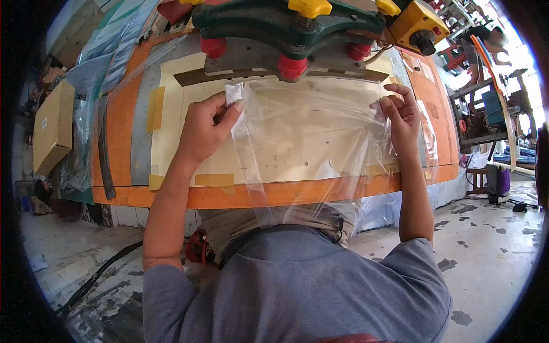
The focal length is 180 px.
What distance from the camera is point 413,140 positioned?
26.9 centimetres

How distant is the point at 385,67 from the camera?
35.1 centimetres

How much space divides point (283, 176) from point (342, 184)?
11.7cm

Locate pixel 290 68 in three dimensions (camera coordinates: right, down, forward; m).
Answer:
(0.012, -0.129, 0.205)

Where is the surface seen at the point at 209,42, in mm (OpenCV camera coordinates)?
(-103, -179, 191)

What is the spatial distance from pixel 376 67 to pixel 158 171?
1.861ft

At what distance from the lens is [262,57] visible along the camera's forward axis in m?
0.216

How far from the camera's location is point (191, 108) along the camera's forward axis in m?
0.237

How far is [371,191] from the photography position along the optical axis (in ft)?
1.107

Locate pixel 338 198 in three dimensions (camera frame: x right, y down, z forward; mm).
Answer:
(112, 61, 330)

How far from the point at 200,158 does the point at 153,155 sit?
15.6 cm

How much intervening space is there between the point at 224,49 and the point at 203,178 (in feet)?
0.763

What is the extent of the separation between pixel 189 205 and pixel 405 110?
1.521ft

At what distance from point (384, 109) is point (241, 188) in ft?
0.995

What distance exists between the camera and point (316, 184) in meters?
0.325

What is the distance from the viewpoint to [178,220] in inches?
10.76

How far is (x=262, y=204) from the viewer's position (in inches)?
12.65

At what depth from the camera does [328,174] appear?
32.2 centimetres
